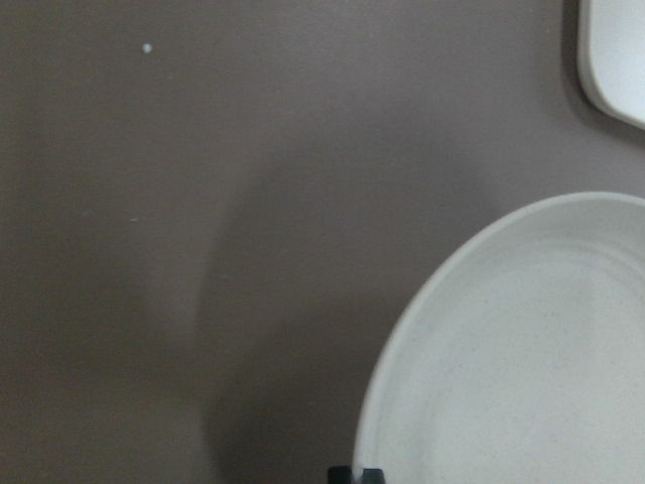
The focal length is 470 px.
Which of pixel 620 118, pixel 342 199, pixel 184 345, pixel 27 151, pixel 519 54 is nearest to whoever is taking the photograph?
pixel 27 151

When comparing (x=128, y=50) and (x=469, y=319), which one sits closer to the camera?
(x=128, y=50)

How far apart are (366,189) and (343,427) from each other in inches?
4.22

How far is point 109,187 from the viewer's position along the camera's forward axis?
6.61 inches

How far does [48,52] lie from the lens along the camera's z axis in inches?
6.33

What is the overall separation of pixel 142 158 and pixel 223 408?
0.329 feet

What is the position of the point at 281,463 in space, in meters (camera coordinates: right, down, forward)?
(-0.017, 0.090, 0.193)

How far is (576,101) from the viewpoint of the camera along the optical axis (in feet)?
0.95

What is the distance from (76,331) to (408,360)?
0.12m

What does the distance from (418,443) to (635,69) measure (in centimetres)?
28.9

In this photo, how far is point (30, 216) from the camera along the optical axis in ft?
0.51

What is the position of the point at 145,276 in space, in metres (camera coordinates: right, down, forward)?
(-0.065, 0.012, 0.172)

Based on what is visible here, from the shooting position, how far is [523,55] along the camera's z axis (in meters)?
0.27

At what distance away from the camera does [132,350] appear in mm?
169

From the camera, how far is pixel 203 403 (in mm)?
180

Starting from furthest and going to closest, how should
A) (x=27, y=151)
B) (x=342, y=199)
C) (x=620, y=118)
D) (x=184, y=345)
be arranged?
1. (x=620, y=118)
2. (x=342, y=199)
3. (x=184, y=345)
4. (x=27, y=151)

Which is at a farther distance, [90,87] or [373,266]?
[373,266]

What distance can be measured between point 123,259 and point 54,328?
0.103 ft

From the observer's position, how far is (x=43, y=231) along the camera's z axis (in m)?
0.16

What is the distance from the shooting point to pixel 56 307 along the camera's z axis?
15.9 centimetres

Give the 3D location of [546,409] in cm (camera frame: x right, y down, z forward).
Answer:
(9.7, 7.1, 20.2)

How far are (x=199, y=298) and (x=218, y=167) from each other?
5.2cm

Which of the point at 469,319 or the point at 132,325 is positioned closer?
the point at 132,325
